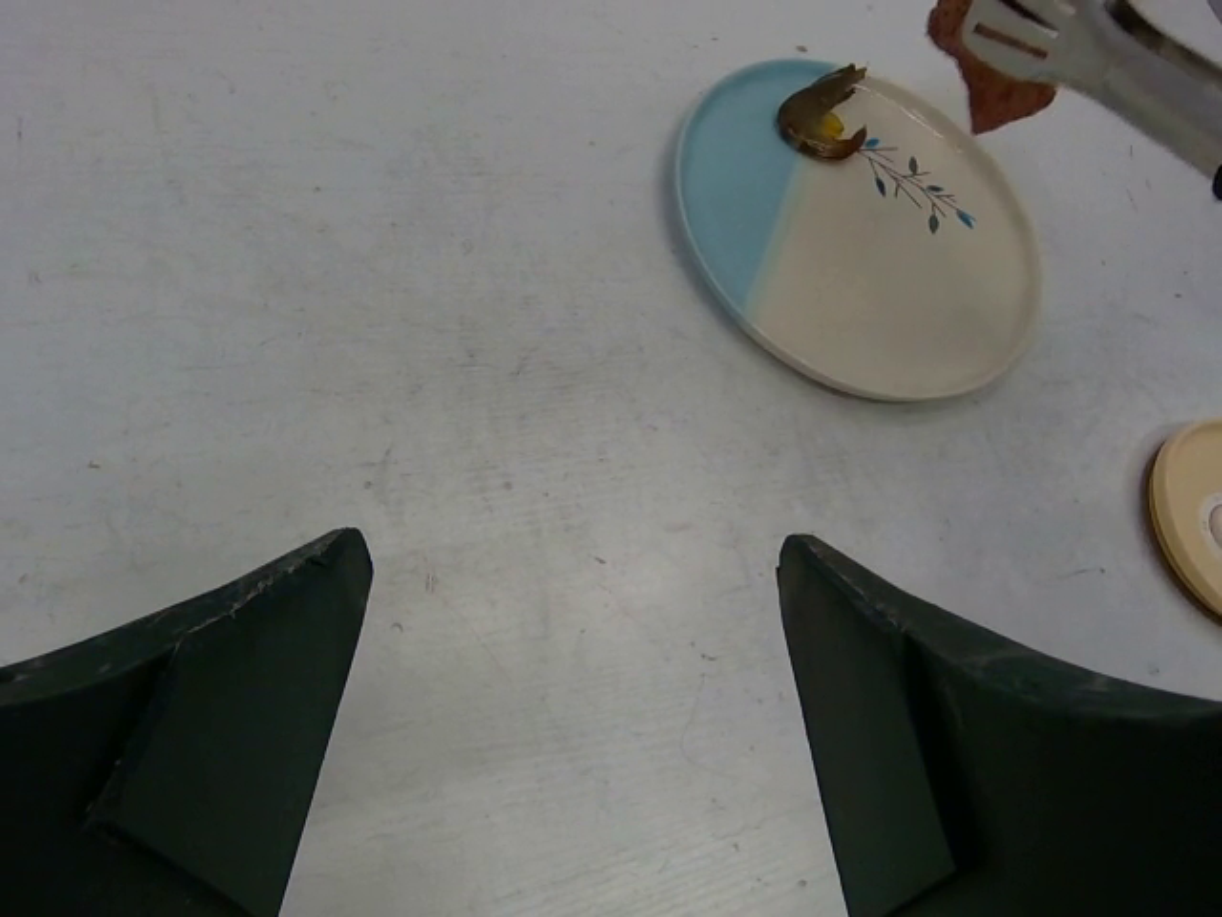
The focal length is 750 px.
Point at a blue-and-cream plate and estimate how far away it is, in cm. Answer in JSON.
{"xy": [881, 268], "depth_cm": 38.1}
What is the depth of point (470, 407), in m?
0.31
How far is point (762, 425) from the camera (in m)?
0.34
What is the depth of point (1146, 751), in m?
0.05
